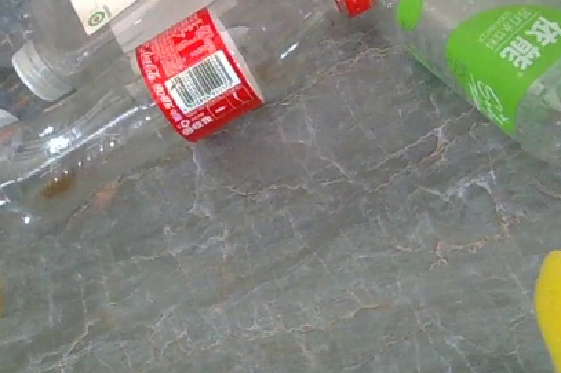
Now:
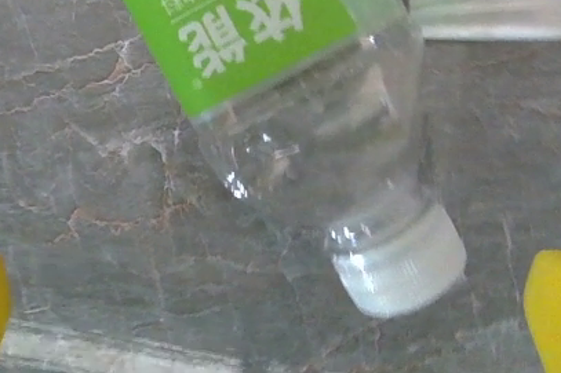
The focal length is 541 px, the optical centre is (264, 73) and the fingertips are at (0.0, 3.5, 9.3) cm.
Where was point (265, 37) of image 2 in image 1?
[547, 42]
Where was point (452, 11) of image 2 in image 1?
out of view
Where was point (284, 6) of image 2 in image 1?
[550, 27]
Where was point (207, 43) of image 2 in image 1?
[517, 54]
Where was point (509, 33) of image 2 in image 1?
out of view
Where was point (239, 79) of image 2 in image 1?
[541, 64]
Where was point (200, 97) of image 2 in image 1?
[524, 79]
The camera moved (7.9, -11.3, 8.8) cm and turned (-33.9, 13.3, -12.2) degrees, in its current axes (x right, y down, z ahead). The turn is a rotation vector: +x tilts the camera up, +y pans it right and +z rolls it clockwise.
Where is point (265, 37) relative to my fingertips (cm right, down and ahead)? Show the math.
Match in image 1: (547, 42)
Lens distortion: small
With the camera's turn undone = (547, 42) rotated by (33.9, -13.3, 12.2) degrees = (475, -250)
Shift in y = -250 - 37 = -287 px
Pixels from centre = -250 - 73 = -323 px
Depth = (focal length * move down - pixels from centre * move ahead) / shift = (541 * (-11.3) - (-323) * 8.8) / (-287) = (-6113.3 - (-2842.4)) / (-287) = -3270.9 / (-287) = 11.4 cm
Right of the camera = (x - centre x) * depth / focal length = (265 - 264) * 11.4 / 541 = 0.0 cm
Down from the camera = (y - centre y) * depth / focal length = (37 - 73) * 11.4 / 541 = -0.8 cm
From the fingertips = (right, down, depth) - fingertips = (0.0, -0.8, 11.4) - (0.0, 3.5, 9.3) = (0.0, -4.3, 2.1) cm
Is that point where the fingertips would close? no
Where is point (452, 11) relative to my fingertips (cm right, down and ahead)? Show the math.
Match in image 1: out of view, so can't triangulate
Depth by eye ~ 12.4 cm
Right of the camera = (x - centre x) * depth / focal length = (452 - 264) * 12.4 / 541 = 4.3 cm
Down from the camera = (y - centre y) * depth / focal length = (11 - 73) * 12.4 / 541 = -1.4 cm
From the fingertips = (right, down, depth) - fingertips = (4.3, -1.4, 12.4) - (0.0, 3.5, 9.3) = (4.3, -4.9, 3.1) cm
Is that point where the fingertips would close? no
